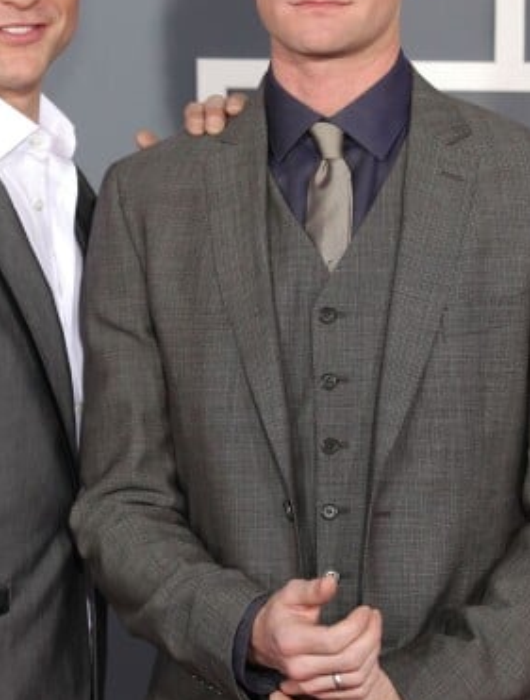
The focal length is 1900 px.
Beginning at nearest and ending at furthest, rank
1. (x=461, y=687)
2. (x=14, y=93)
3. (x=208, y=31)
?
(x=461, y=687)
(x=14, y=93)
(x=208, y=31)

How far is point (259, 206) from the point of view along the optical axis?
1924 mm

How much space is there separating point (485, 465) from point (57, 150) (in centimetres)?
66

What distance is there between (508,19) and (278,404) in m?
1.13

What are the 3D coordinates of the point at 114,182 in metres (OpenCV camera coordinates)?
(-0.16, -0.18, 2.01)

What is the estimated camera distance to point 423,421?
185 cm

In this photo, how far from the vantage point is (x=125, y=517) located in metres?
1.89

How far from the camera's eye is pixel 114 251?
77.6 inches

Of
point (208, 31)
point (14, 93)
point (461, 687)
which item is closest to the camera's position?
point (461, 687)

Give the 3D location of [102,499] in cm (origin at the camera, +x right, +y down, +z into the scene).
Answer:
(-16, 15, 192)

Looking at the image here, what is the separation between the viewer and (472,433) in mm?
1866

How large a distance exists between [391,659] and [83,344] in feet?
1.56

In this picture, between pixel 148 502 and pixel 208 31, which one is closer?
pixel 148 502

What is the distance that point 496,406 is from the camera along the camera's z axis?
1.87 m

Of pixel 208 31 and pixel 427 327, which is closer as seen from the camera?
pixel 427 327

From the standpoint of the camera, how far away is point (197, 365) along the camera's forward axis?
191 centimetres

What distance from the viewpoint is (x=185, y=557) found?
1855 mm

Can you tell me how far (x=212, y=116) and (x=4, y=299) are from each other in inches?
12.0

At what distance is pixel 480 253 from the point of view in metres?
1.87

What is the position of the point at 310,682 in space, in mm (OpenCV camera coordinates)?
(41, 302, 1719)

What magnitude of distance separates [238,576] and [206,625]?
62 millimetres

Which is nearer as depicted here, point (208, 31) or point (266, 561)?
point (266, 561)

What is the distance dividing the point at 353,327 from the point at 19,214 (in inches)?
18.1
